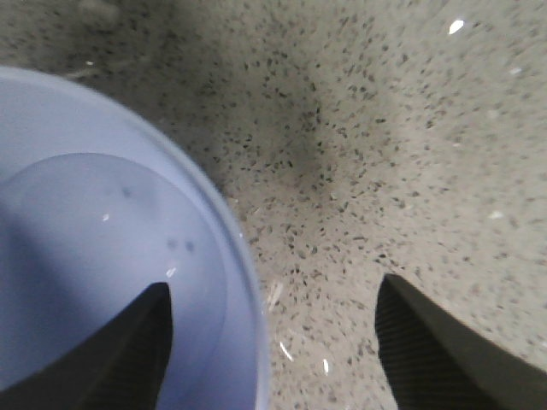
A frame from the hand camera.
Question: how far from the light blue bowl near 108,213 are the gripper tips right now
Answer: 0.087 metres

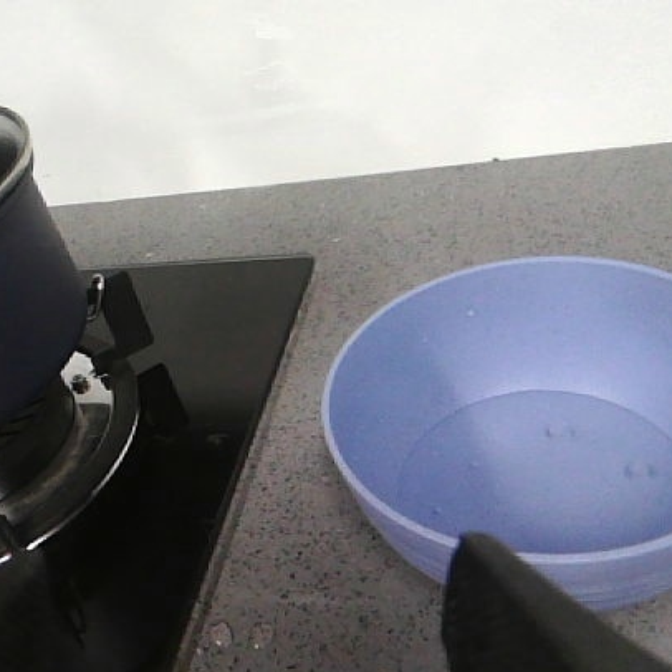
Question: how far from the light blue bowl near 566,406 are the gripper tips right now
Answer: 0.258 metres

